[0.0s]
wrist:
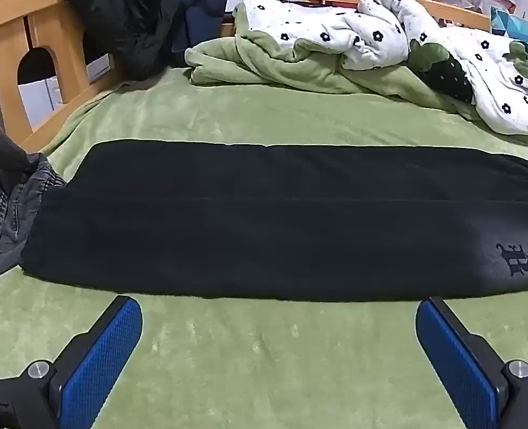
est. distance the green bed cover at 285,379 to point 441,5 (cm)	116.1
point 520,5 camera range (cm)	136.2
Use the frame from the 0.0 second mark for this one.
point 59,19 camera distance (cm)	54.6
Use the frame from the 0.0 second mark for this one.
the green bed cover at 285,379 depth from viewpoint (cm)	28.4
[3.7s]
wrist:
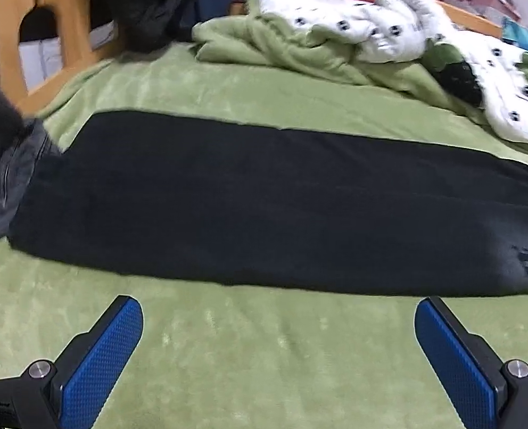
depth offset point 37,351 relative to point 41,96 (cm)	-28.5
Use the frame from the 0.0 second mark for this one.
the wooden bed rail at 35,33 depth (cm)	49.3
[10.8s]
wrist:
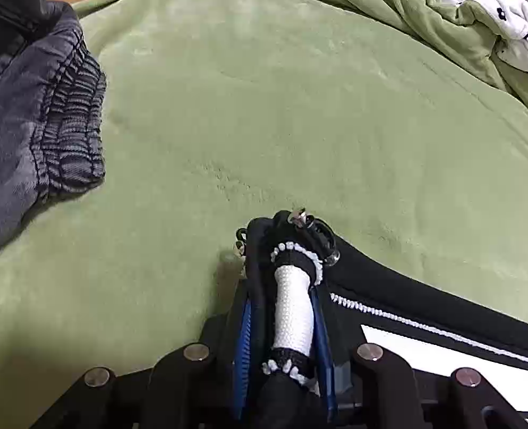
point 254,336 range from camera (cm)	9.4
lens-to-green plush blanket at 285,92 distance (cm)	27.4
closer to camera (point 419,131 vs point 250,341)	point 250,341
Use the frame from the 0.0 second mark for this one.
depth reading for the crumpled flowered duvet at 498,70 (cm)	64.2
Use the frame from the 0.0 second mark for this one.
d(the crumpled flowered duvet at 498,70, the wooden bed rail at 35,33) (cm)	112.4
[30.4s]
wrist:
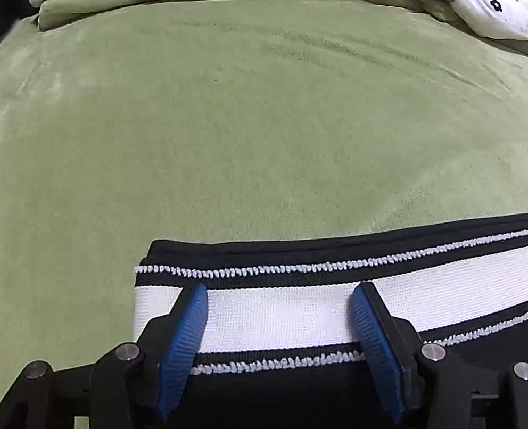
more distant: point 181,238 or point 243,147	point 243,147
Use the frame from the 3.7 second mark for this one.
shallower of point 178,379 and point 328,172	point 178,379
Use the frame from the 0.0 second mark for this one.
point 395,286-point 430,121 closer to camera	point 395,286
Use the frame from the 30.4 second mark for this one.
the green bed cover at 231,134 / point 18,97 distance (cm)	27.7
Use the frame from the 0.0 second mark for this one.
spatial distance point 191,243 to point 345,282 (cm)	19.0
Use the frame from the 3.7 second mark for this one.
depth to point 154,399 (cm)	22.9
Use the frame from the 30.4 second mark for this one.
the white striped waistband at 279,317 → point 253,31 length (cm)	35.2
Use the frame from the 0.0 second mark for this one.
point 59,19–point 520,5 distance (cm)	255.7
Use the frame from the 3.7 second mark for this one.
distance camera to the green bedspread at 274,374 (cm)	25.8
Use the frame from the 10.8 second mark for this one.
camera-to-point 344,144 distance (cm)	24.9
